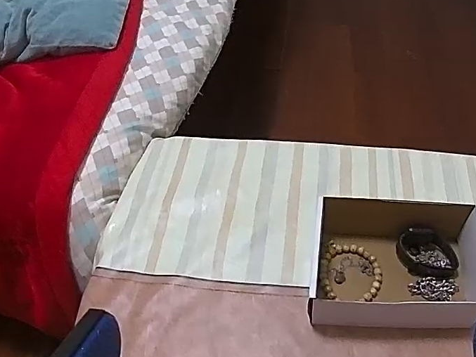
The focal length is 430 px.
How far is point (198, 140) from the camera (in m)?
0.616
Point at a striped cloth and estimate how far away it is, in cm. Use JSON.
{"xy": [207, 209], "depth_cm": 53.9}
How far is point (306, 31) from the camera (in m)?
1.616
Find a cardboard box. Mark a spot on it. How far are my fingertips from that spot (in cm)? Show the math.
Where the fingertips would meet: pixel (293, 298), depth: about 13.1 cm
Cardboard box: pixel (363, 221), depth: about 48.8 cm
Forward = object depth - fingertip depth = 48.8 - 13.1 = 35.7 cm
Right of the fingertips: about 7.8 cm
Down from the fingertips: about 0.5 cm
Total distance = sqrt(forward^2 + right^2 + down^2) = sqrt(35.7^2 + 7.8^2 + 0.5^2) = 36.5 cm
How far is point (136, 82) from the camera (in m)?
0.669
